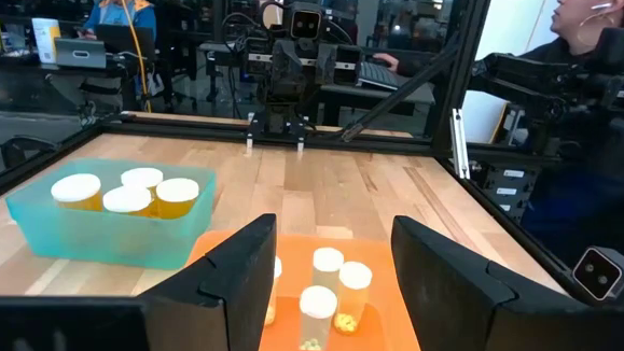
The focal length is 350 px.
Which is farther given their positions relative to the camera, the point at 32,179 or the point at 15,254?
the point at 32,179

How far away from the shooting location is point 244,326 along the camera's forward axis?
70mm

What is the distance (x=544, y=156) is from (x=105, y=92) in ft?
8.31

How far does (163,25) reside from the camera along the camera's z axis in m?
3.05

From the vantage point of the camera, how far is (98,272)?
0.35 meters

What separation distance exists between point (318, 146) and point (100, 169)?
443 mm

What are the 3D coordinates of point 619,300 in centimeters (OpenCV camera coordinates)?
(31.3, 12.8, 36.1)

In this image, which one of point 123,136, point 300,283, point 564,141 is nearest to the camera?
point 300,283

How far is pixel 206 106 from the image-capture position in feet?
10.40

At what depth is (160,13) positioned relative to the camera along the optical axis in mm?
3001

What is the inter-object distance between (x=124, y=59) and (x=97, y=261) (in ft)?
7.07

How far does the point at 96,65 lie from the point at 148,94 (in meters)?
0.56

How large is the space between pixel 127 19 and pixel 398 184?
2678 millimetres

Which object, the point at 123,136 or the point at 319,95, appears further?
the point at 319,95

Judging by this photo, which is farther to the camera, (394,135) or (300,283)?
(394,135)

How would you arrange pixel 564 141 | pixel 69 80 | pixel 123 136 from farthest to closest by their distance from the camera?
pixel 69 80
pixel 564 141
pixel 123 136

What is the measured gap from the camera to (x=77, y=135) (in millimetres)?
655

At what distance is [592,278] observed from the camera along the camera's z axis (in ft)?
1.26

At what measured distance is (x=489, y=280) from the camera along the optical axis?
66 millimetres

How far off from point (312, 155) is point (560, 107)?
538 mm

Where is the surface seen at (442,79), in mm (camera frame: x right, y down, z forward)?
(280, -208, 754)

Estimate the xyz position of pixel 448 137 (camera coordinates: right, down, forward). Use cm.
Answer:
(30.6, -8.6, 78.7)

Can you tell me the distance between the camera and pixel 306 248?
331 mm
